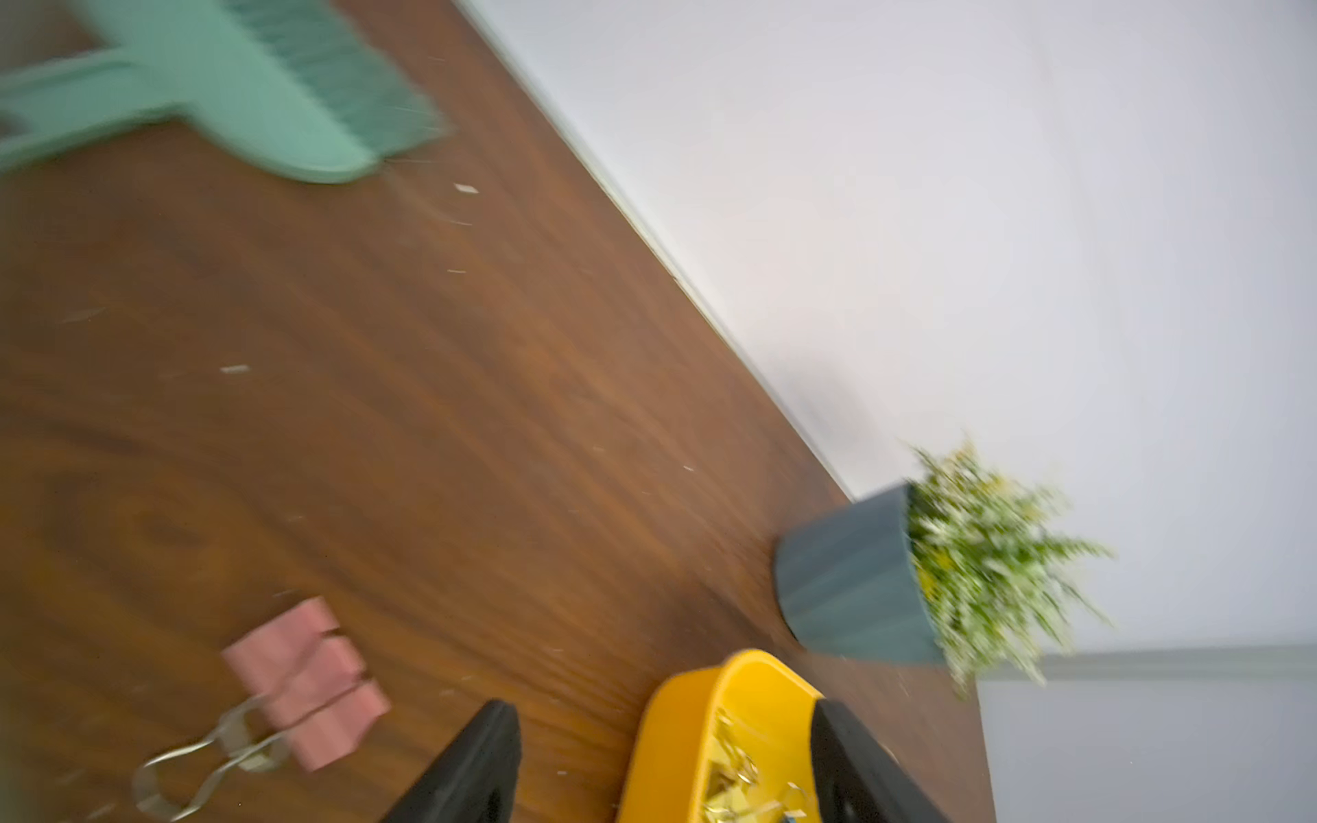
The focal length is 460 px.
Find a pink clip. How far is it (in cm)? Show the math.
Location: (295, 664)
Edges: (269, 621), (355, 750)
Size in the image = sqrt((355 - 269)^2 + (750 - 621)^2) = 155 px
Physical size ≈ 5.4 cm
Depth = focal length * physical size / size in the image = 460 * 5.4 / 155 = 16.0 cm
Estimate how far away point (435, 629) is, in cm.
21.4
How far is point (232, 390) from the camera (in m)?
0.189
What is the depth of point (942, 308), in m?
0.434
